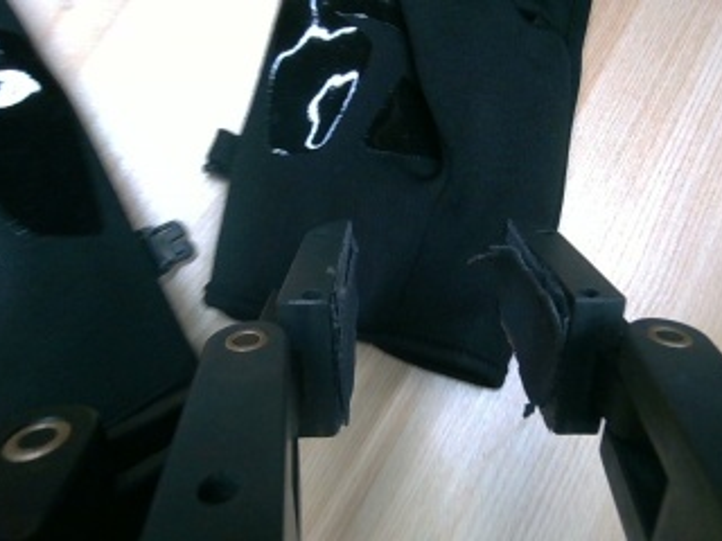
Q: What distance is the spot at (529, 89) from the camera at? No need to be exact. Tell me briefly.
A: Somewhere near 14 cm.
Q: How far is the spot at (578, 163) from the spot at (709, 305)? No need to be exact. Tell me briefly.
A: Close to 6 cm.
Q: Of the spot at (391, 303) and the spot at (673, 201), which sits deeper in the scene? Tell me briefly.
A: The spot at (673, 201).
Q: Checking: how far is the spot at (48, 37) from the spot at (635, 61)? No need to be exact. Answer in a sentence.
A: It comes to 19 cm.
